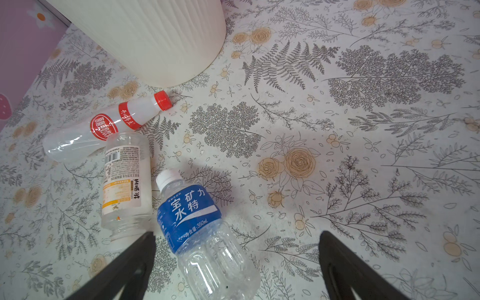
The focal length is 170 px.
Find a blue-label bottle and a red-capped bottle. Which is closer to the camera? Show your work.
Blue-label bottle: pixel (192, 215), depth: about 17.7 cm
Red-capped bottle: pixel (111, 127), depth: about 27.5 cm
Compare the depths: 17.7 < 27.5
Answer: blue-label bottle
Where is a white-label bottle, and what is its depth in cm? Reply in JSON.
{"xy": [124, 182], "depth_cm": 21.9}
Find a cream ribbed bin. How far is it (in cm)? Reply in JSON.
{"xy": [155, 39], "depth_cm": 24.0}
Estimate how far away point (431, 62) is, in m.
0.23
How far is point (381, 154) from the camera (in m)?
0.20
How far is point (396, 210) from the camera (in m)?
0.18
